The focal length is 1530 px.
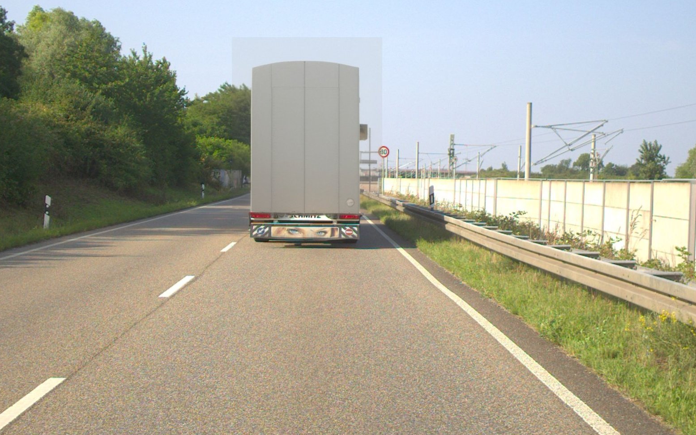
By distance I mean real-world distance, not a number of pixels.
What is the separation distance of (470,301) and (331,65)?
1333cm

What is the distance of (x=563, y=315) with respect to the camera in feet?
52.7

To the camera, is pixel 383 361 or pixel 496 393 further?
pixel 383 361

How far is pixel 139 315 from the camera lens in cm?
1675

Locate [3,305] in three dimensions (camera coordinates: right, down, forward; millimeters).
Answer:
(-4005, 1022, 17798)

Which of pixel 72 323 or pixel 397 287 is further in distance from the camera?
pixel 397 287

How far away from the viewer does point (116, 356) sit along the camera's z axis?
13.2 metres

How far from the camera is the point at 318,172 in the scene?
3177 cm

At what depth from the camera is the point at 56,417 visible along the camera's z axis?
9.84m

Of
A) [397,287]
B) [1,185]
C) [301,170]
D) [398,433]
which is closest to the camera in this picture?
[398,433]

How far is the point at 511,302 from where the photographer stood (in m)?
18.6

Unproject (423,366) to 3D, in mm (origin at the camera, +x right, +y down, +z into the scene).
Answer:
(627, 1230, 12730)

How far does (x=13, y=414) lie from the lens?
1002cm

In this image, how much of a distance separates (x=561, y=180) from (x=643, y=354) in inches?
2663

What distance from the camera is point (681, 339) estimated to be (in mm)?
11883

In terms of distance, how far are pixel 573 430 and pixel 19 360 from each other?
203 inches

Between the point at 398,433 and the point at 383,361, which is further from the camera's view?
the point at 383,361

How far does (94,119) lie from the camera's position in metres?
76.7

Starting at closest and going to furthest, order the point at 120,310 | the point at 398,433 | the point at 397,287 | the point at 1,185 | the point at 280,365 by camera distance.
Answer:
the point at 398,433 < the point at 280,365 < the point at 120,310 < the point at 397,287 < the point at 1,185

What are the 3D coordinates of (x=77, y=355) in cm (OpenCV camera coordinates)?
(-233, 118, 1321)

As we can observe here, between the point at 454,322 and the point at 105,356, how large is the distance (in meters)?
4.57

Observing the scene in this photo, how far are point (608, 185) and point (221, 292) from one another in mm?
47467

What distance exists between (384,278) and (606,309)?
27.4ft
